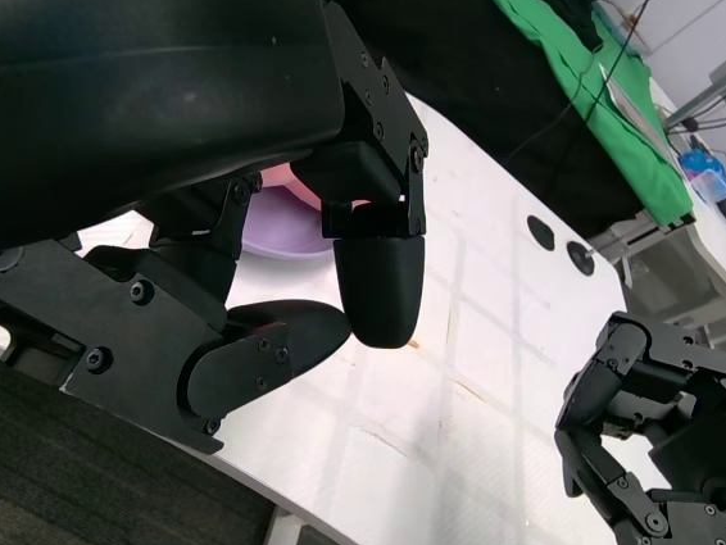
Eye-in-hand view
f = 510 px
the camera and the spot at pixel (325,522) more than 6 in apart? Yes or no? Yes.
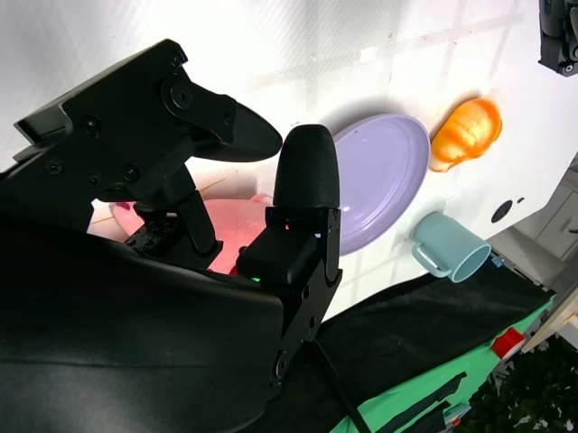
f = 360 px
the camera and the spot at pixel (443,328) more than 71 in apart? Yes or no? No.
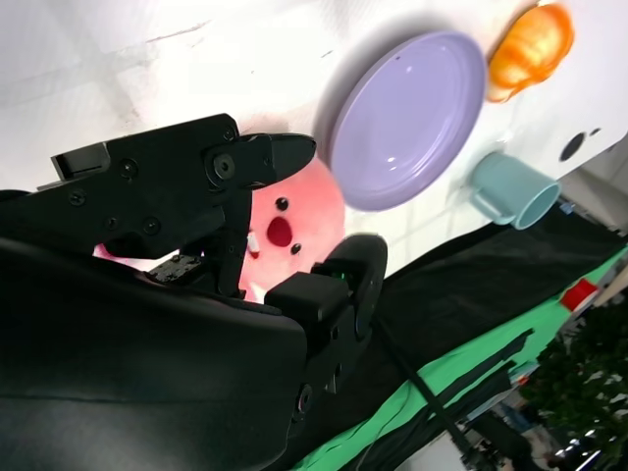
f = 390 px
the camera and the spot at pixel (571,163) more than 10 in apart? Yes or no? Yes.
